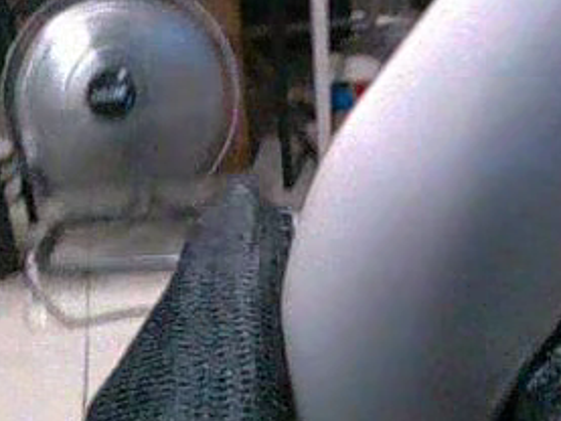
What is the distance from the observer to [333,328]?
0.219 feet

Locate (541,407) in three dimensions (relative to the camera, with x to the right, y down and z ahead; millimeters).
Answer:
(19, 14, 60)

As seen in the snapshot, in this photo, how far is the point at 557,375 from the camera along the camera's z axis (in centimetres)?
6.1

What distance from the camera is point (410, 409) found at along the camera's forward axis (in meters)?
0.066

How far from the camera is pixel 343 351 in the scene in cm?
6.6

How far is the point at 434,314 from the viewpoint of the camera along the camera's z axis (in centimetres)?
6.2

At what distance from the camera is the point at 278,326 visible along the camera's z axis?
7.2cm

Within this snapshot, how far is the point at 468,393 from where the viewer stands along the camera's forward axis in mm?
64

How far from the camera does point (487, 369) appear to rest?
0.207ft

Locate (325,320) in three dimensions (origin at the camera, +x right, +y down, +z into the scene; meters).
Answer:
(0.004, 0.009, 0.068)

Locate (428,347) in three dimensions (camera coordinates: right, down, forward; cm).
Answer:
(1.1, 1.0, 6.3)

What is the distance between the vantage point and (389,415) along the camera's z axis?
66mm
